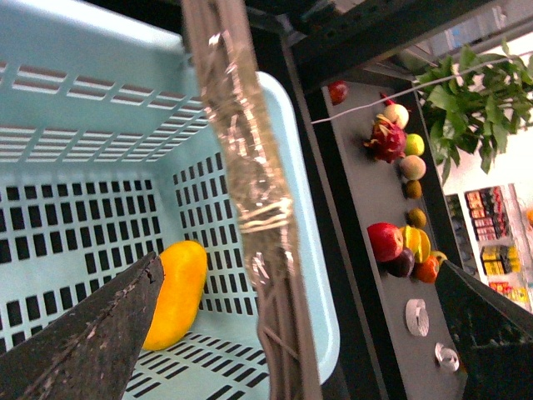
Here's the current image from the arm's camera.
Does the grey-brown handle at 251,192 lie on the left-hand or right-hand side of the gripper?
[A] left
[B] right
[A]
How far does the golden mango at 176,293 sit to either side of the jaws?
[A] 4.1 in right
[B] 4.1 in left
[B]
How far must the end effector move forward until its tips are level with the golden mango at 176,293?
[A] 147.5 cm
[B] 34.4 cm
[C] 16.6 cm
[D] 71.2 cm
[C]
